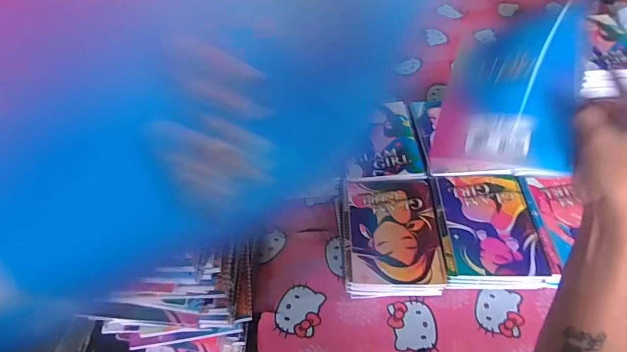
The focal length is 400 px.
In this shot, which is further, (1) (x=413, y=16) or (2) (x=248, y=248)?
(1) (x=413, y=16)

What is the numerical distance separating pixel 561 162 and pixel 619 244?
0.092 metres

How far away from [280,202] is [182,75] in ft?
2.211

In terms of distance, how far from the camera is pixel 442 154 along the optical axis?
1.549 feet

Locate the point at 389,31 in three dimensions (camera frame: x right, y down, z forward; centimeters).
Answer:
(20.7, -39.3, 109.8)

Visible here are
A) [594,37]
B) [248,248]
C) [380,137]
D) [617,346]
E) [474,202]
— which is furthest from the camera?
[594,37]

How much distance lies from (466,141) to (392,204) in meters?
0.284

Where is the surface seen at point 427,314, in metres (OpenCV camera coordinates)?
(0.183, 0.223, 0.649)

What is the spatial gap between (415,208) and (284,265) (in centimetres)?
25.3

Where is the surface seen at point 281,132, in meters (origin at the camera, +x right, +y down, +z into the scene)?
(-0.062, -0.084, 0.775)

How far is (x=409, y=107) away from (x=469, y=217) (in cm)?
28.2

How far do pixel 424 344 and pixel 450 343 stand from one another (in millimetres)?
41

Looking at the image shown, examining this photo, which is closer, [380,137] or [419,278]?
[419,278]

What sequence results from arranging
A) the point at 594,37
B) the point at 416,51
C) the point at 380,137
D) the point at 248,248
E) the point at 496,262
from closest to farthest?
the point at 248,248
the point at 496,262
the point at 380,137
the point at 594,37
the point at 416,51

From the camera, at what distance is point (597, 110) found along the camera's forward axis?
38.6 centimetres

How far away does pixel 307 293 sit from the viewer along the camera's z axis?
675 mm

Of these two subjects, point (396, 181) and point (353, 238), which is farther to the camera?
point (396, 181)

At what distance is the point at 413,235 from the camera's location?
68.0 cm

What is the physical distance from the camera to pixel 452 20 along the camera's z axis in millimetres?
1154

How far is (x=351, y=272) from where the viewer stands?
0.644m

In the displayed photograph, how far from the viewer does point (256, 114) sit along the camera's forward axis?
112mm

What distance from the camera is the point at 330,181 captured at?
0.779m

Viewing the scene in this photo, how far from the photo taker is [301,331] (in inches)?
25.11
